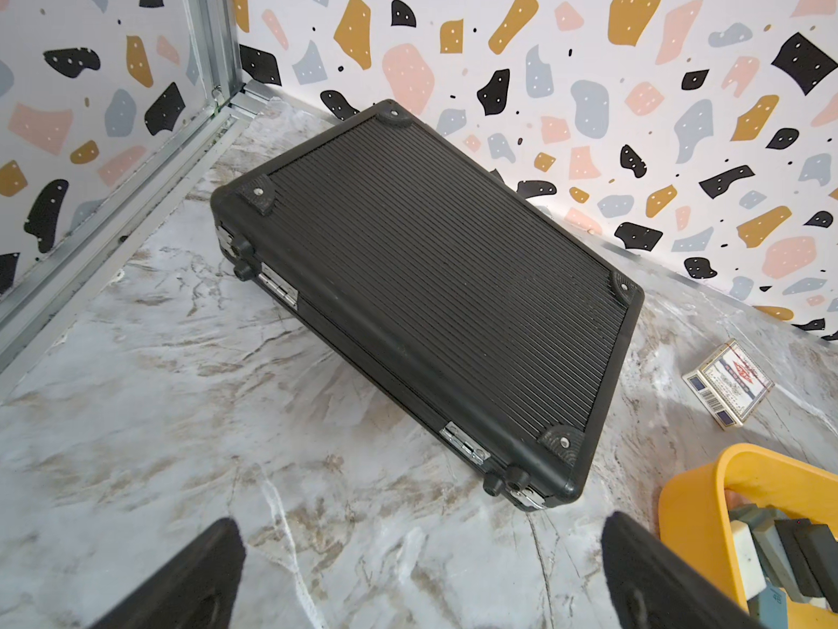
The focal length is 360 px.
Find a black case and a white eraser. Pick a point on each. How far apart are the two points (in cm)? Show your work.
Black case: at (458, 297), depth ≈ 25.6 cm
White eraser: at (753, 580), depth ≈ 25.5 cm
Difference in the image plane ≈ 27.9 cm
Depth difference = 25.6 − 25.5 = 0.1 cm
Distance = √(difference in the image plane² + depth difference²) = √(27.9² + 0.1²) = 27.9 cm
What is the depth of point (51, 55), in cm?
26.0
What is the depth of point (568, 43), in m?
0.340
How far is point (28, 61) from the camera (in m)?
0.247
